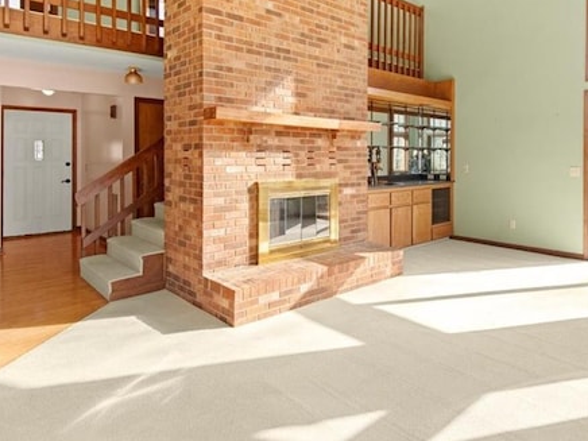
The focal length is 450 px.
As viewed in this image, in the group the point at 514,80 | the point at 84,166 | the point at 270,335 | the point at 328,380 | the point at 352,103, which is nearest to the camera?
the point at 328,380

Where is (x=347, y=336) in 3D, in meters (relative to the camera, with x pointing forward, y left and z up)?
(3.19, -0.38, -0.81)

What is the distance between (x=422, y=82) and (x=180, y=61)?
13.5ft

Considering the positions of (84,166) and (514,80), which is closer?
(514,80)

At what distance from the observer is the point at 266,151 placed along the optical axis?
4067 mm

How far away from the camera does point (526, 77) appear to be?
18.6 feet

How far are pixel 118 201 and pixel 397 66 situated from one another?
4677mm

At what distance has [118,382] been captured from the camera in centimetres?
265

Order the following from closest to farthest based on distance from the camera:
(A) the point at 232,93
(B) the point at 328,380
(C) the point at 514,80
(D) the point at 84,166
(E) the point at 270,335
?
(B) the point at 328,380 < (E) the point at 270,335 < (A) the point at 232,93 < (C) the point at 514,80 < (D) the point at 84,166

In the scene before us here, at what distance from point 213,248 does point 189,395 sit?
150 cm

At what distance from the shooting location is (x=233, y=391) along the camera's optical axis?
8.19ft

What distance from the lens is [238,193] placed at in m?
3.90

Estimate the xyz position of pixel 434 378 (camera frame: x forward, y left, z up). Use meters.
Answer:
(2.53, -0.80, -0.89)

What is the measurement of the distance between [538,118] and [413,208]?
203cm

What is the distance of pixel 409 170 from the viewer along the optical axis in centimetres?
664

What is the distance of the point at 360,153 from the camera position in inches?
192

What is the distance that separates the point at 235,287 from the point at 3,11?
3010 millimetres

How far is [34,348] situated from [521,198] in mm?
5583

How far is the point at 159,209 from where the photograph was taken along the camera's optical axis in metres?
5.35

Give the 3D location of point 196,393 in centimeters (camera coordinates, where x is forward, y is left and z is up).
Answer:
(250, 50, -90)

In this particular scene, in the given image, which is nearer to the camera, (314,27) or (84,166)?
(314,27)

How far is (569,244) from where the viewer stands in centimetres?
538

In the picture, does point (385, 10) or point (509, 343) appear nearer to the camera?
point (509, 343)
